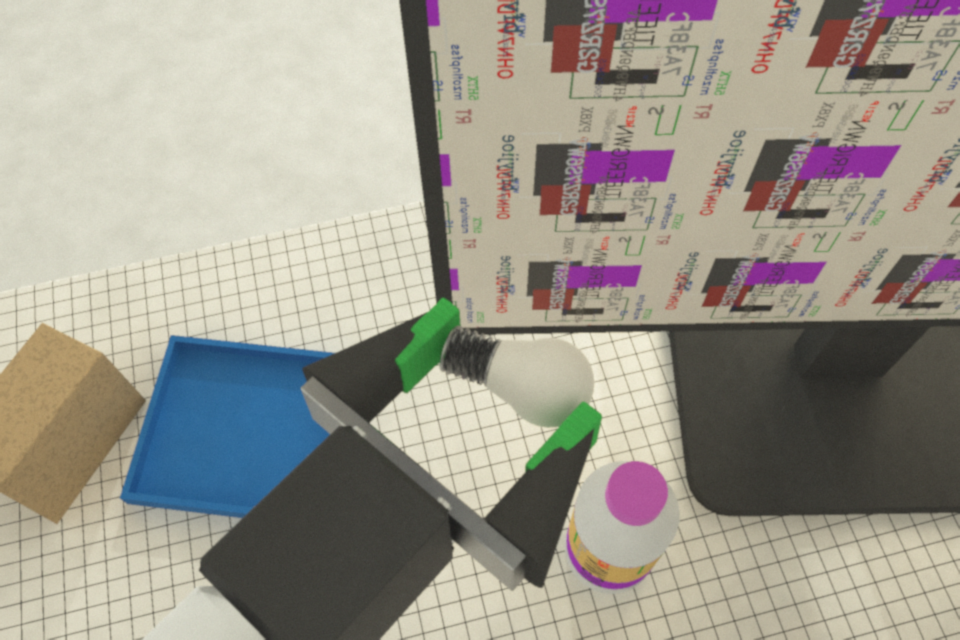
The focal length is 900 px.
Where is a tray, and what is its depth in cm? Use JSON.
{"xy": [222, 427], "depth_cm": 59.8}
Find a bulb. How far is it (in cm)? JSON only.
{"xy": [523, 373], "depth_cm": 28.0}
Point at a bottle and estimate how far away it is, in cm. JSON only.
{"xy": [620, 526], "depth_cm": 45.8}
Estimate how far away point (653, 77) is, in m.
0.327
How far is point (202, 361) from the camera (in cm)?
62.1
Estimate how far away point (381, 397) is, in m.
0.288
